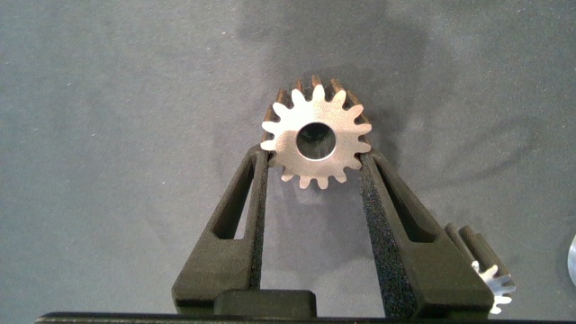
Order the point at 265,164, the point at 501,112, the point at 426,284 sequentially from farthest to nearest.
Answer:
the point at 501,112, the point at 265,164, the point at 426,284

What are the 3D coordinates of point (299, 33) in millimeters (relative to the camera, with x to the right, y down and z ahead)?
(5, -55, 125)

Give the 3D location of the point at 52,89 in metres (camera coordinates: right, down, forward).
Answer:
(-0.117, -0.036, 0.144)

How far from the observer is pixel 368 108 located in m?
0.139

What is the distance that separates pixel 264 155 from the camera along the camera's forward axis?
0.385 feet

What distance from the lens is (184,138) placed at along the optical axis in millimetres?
153

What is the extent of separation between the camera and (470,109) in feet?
0.448

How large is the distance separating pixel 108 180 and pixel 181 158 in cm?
4.9

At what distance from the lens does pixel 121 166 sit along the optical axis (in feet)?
0.540

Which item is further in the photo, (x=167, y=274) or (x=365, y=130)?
(x=167, y=274)

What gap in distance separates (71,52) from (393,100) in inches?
5.98

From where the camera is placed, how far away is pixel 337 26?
0.402ft

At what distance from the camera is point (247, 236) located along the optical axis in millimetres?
77

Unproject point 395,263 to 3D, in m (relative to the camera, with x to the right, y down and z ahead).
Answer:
(0.029, 0.027, 0.078)

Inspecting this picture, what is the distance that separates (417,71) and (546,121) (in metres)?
0.069

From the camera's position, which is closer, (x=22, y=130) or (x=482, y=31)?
(x=482, y=31)

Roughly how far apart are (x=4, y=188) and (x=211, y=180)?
0.432 ft

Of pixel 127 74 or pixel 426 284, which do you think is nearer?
pixel 426 284

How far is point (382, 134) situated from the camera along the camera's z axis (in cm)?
14.5

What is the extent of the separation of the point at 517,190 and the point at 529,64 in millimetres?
68

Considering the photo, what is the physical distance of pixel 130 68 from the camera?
0.449 ft

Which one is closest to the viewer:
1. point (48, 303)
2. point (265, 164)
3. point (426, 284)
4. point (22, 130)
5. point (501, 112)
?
point (426, 284)

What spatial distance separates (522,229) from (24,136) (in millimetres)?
286
